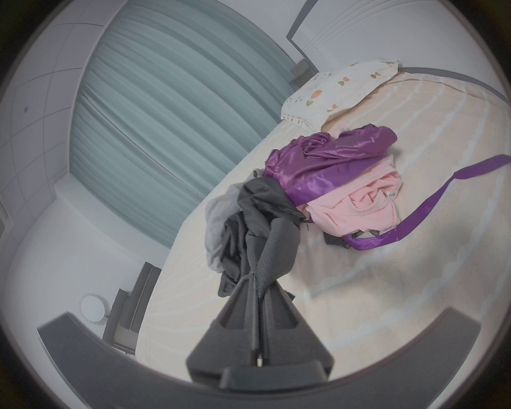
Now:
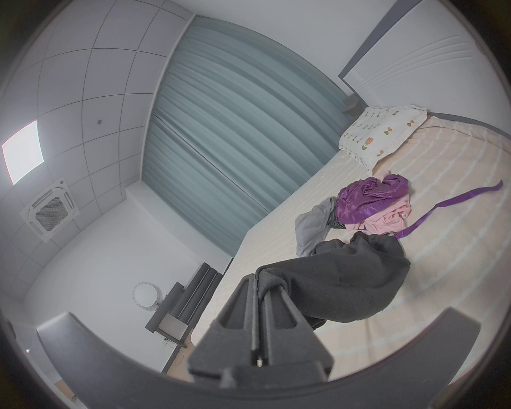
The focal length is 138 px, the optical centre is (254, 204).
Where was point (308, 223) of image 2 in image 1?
[220, 211]
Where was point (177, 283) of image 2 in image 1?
[120, 290]
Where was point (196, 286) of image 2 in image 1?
[142, 289]
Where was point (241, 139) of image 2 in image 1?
[169, 113]
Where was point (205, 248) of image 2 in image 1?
[145, 246]
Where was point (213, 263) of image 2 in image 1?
[155, 261]
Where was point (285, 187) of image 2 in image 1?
[224, 170]
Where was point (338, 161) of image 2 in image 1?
[278, 131]
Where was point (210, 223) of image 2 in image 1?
[145, 216]
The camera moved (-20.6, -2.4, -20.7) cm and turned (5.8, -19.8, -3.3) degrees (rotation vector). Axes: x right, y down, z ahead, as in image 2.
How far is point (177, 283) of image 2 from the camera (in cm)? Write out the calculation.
Match in image 1: (120, 290)
Lens distortion: too large to triangulate
Depth by eye ≈ 207.2 cm
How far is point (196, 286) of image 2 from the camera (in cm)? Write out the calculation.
Match in image 1: (142, 289)
Lens distortion: too large to triangulate
Depth by eye ≈ 225.9 cm
